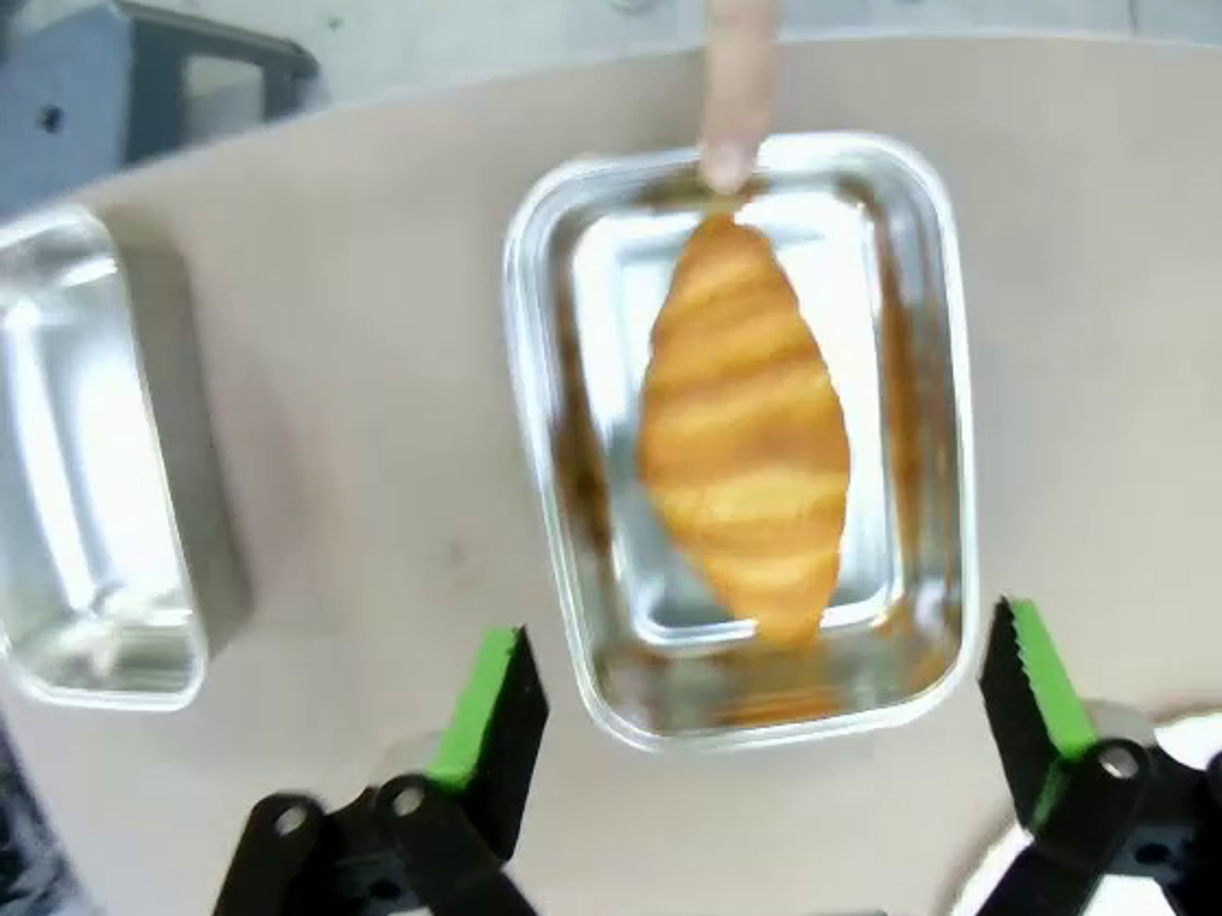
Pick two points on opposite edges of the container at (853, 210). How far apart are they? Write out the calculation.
Physical span ≈ 12.9 cm
Opposite edges: (535, 470), (969, 415)
Apparent span = √((969 - 535)² + (470 - 415)²) = 437 px
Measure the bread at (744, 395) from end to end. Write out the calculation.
Physical span ≈ 12.7 cm
Opposite edges: (744, 228), (744, 617)
Apparent span = 617 - 228 = 389 px
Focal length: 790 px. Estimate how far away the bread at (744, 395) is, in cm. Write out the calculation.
Distance = focal length · physical span / apparent span = 790 · 12.7 / 389 = 25.8 cm
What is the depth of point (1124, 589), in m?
0.300
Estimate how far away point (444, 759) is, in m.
0.106
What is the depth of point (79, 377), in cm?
26.5
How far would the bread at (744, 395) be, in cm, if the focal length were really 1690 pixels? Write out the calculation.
Distance = focal length · physical span / apparent span = 1690 · 12.7 / 389 = 55.2 cm
